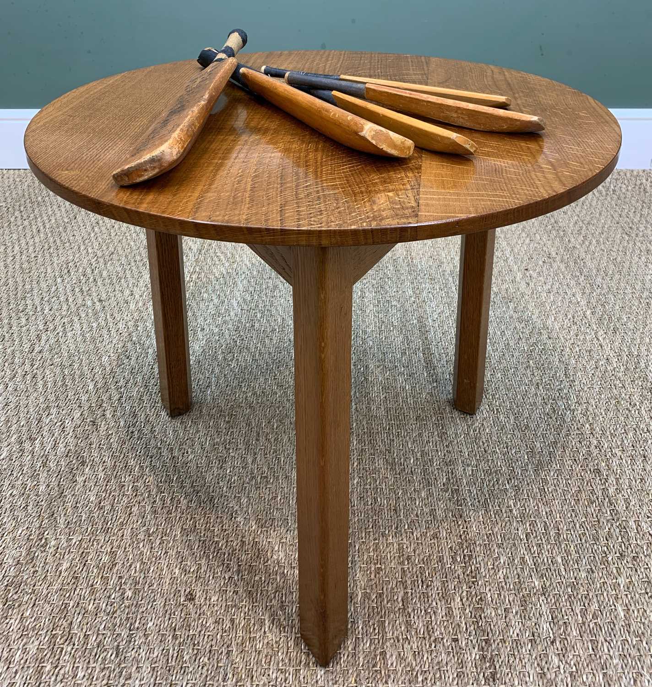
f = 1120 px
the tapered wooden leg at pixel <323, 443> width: 0.06 metres
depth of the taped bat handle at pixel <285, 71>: 1.62 metres
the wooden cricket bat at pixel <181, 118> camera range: 1.35 metres
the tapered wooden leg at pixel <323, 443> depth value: 1.32 metres
